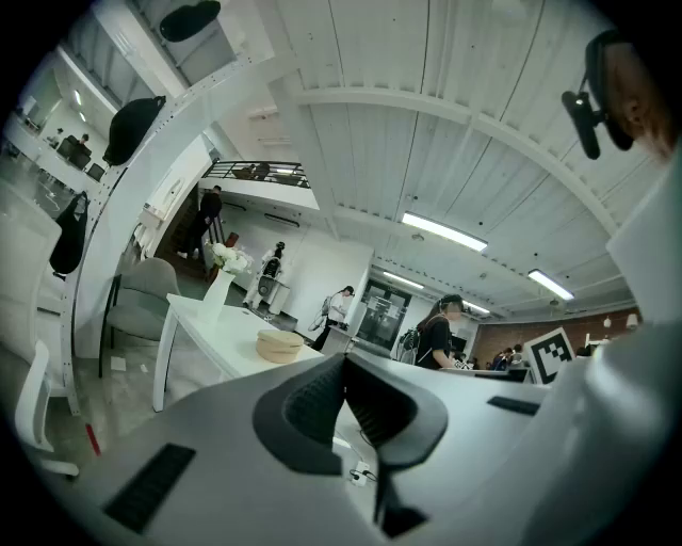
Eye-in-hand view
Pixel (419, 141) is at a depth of one hundred thirty-two centimetres.
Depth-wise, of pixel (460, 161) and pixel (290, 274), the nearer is pixel (460, 161).
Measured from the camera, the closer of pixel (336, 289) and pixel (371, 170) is pixel (371, 170).
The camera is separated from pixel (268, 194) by three hundred fifty-five centimetres.
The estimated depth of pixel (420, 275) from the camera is four hundred thirty-six centimetres.
